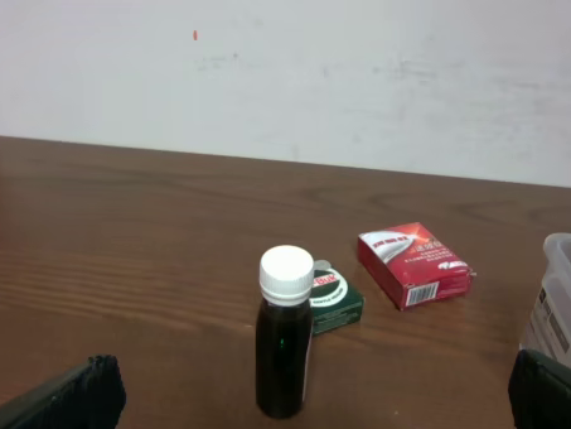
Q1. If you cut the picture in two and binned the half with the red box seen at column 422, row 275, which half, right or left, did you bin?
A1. right

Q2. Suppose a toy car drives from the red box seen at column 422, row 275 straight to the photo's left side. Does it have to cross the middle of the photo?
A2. yes

